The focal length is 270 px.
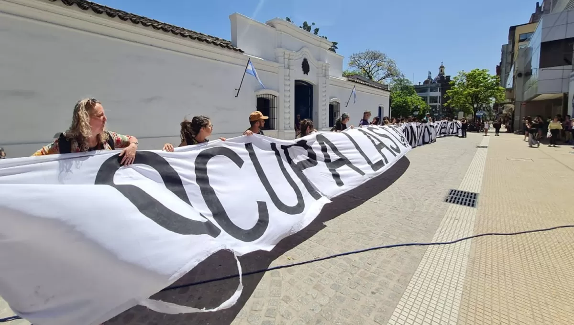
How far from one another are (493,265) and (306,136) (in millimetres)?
3261

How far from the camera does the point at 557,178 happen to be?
7215 millimetres

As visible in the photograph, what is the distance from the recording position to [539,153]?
1204cm

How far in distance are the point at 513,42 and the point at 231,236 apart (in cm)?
5728

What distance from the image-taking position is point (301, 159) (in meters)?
4.62

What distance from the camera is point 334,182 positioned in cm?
469

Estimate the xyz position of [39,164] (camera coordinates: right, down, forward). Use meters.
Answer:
(-1.96, 0.02, 2.10)

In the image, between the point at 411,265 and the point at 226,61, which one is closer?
the point at 411,265

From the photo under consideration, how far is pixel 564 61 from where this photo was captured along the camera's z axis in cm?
1961

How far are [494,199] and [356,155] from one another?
2.92 m

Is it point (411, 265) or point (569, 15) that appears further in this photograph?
point (569, 15)

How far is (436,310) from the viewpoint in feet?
7.82

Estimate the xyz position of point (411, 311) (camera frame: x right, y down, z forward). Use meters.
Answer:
(1.11, 1.33, 2.37)

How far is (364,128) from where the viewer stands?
732cm

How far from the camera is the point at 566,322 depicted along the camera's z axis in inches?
86.6

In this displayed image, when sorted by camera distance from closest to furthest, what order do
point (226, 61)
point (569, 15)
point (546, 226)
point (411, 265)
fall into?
1. point (411, 265)
2. point (546, 226)
3. point (226, 61)
4. point (569, 15)

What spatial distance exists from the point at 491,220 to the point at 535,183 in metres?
3.67

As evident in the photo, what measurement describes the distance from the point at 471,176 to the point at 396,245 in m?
5.62

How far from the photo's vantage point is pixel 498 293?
2535 mm

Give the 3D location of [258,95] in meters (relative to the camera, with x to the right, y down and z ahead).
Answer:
(-1.15, -2.72, 10.77)

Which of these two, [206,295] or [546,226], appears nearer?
[206,295]

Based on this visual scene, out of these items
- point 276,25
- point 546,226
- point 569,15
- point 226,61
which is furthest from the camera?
point 569,15

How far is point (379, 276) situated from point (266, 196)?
1603 mm
